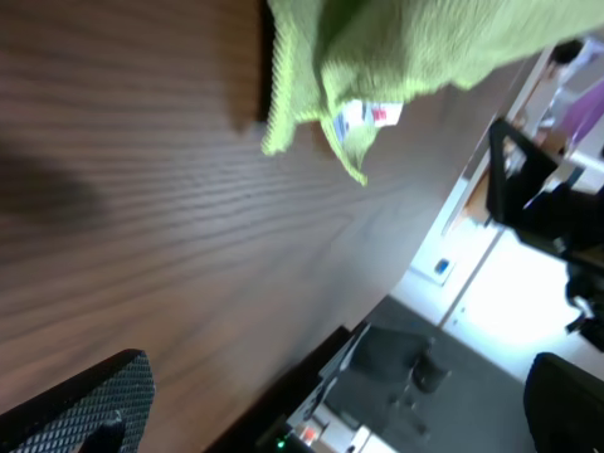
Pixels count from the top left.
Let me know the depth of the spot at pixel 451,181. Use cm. 67.8 cm
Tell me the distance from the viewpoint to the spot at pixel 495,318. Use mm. 3140 mm
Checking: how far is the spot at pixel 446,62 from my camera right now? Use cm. 11.7 cm
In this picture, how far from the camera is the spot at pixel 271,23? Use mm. 127 mm
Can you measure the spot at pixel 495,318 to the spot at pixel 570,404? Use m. 3.485 m
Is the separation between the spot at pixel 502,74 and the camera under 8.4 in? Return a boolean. False
